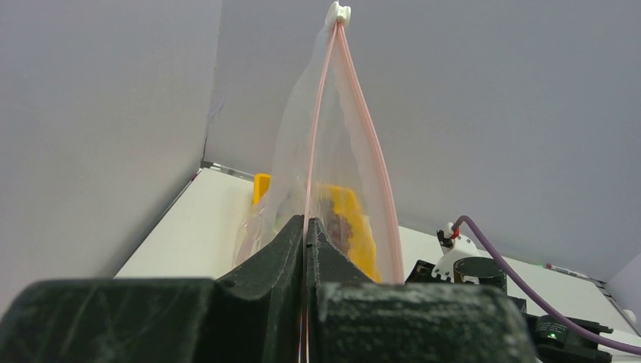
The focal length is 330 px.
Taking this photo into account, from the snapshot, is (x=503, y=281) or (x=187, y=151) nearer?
(x=503, y=281)

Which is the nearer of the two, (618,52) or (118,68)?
(118,68)

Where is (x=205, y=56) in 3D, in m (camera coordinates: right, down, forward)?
(-0.227, -0.261, 0.656)

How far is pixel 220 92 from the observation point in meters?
0.76

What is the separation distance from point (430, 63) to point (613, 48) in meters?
0.35

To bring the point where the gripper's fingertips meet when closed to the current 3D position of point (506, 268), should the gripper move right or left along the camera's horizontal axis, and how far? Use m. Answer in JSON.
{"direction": "right", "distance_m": 0.219}

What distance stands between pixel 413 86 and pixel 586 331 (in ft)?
1.74

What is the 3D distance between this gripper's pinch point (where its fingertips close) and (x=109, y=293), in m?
0.12

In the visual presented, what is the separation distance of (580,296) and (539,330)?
2.183 feet

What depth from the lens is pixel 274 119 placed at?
2.559 feet

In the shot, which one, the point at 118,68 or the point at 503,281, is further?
the point at 118,68

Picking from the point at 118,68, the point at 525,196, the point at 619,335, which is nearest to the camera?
the point at 619,335

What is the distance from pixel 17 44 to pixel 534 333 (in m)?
0.55

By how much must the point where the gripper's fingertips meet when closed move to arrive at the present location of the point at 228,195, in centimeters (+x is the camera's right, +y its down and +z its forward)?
(-20.4, 0.6, 61.0)

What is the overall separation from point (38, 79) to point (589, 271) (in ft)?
4.14

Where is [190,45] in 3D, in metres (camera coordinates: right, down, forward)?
(-0.226, -0.247, 0.574)

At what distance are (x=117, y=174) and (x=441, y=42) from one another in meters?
0.63

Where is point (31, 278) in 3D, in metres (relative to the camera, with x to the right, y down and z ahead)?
(-0.317, 0.102, 0.356)

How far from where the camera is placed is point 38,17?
0.27 m

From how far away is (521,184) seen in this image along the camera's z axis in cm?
80.6

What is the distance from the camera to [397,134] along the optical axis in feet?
2.52

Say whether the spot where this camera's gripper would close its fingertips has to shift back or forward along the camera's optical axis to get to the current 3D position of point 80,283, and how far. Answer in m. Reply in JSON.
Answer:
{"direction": "back", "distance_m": 0.116}

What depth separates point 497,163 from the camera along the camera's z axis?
0.78 metres

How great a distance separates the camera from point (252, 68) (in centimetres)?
72.2

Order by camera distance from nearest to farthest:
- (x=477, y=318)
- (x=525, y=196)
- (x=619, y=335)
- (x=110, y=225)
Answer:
(x=477, y=318)
(x=619, y=335)
(x=110, y=225)
(x=525, y=196)

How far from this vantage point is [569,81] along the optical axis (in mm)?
670

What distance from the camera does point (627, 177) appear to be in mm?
768
